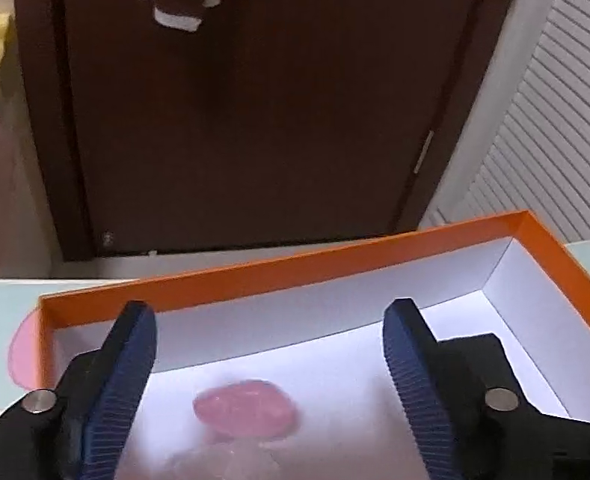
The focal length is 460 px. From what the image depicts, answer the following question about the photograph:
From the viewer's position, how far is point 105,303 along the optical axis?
0.506ft

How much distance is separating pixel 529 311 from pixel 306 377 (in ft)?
0.414

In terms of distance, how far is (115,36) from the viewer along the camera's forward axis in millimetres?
561

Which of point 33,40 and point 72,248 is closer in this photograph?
point 33,40

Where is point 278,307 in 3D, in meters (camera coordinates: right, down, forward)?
(-0.007, 0.029, 0.194)

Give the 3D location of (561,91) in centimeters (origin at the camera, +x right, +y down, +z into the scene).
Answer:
(44.5, -23.0, 64.1)

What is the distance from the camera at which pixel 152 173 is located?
76.1cm

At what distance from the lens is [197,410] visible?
7.51 inches

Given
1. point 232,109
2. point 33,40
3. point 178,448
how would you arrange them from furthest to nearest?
point 232,109 → point 33,40 → point 178,448

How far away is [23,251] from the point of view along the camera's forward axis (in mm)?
595

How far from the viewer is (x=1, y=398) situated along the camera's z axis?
0.564 ft

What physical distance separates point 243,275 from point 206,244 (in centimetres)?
77.1

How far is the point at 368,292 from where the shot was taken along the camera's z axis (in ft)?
0.700

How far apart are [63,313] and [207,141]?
2.041 ft

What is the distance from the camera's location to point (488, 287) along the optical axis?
25.6cm

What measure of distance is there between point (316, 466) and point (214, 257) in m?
0.777

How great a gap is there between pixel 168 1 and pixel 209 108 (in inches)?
8.79

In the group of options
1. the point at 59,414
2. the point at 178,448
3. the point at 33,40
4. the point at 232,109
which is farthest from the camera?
the point at 232,109

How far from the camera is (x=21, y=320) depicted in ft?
0.661

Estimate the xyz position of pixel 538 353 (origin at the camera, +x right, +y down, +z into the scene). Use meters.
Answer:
(0.136, 0.067, 0.228)

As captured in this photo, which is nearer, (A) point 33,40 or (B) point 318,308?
(B) point 318,308

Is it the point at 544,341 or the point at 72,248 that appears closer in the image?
the point at 544,341

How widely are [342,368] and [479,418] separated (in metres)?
0.156
